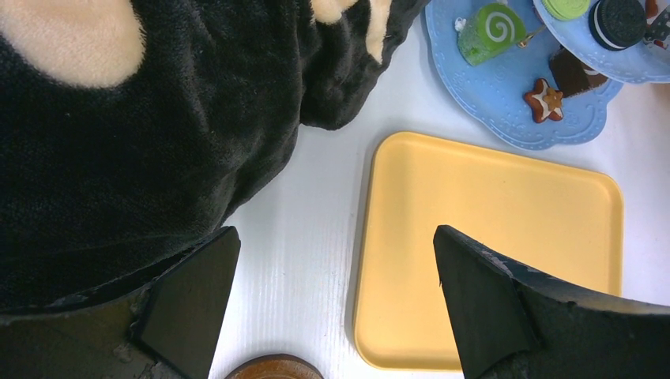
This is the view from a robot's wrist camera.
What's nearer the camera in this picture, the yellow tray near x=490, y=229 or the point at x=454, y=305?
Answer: The point at x=454, y=305.
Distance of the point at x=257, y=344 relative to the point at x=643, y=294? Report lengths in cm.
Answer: 44.5 cm.
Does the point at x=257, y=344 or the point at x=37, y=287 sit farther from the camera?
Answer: The point at x=257, y=344.
